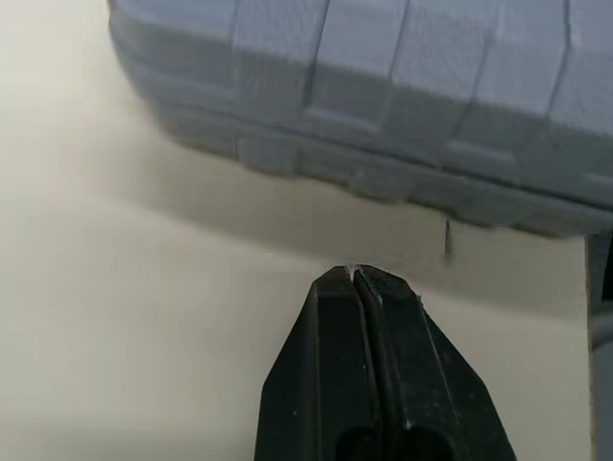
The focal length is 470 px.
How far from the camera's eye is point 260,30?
0.07 metres

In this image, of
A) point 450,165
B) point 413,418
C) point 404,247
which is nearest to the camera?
point 413,418

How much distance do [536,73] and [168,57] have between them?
56mm

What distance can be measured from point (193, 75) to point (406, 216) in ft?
0.18

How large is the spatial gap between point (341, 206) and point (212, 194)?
0.03 metres

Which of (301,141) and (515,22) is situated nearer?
(515,22)

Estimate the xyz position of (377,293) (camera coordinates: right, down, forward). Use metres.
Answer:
(0.011, 0.010, 0.074)

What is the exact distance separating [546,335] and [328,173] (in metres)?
0.06

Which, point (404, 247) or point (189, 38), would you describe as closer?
point (189, 38)

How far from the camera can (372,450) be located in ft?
0.19

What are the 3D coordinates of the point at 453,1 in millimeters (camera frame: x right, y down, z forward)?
(21, -33, 68)

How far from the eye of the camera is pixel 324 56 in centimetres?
6.8

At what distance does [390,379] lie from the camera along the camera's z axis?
0.06 meters

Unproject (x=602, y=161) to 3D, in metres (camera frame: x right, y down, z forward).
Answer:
(0.048, -0.011, 0.075)

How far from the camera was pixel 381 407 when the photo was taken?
0.06 m

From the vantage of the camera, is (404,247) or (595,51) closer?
(595,51)

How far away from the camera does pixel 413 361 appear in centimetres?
6.3

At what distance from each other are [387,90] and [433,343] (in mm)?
38

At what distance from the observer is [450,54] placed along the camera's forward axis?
0.07 metres

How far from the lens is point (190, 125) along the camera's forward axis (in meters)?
0.09

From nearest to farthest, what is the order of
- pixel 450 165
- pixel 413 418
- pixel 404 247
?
pixel 413 418 → pixel 450 165 → pixel 404 247

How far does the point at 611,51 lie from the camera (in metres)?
0.07

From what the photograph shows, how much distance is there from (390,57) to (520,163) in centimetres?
3.0
